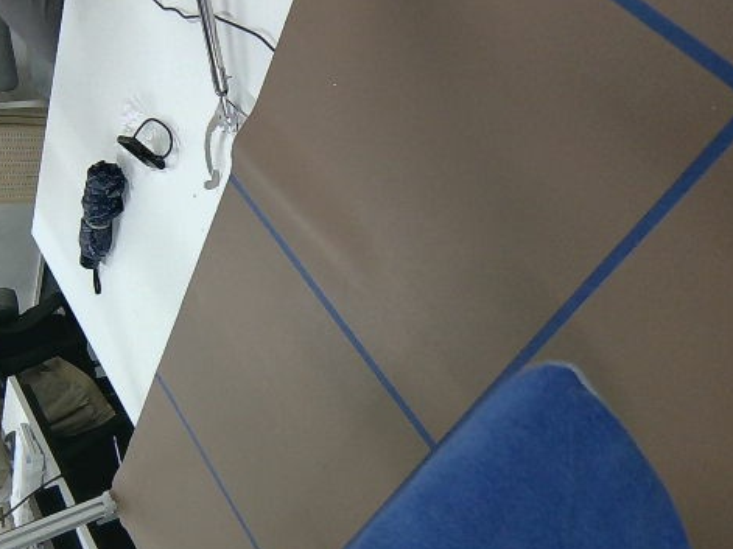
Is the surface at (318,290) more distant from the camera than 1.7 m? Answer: no
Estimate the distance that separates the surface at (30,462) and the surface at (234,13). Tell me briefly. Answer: Roughly 1.565 m.
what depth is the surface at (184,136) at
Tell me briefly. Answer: Around 1.098 m.
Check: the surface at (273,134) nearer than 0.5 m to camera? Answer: no
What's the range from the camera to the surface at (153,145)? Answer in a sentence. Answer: The surface at (153,145) sits about 1.175 m away.
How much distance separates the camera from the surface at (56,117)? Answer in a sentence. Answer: I'd say 1.441 m.
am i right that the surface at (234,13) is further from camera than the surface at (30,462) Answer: no
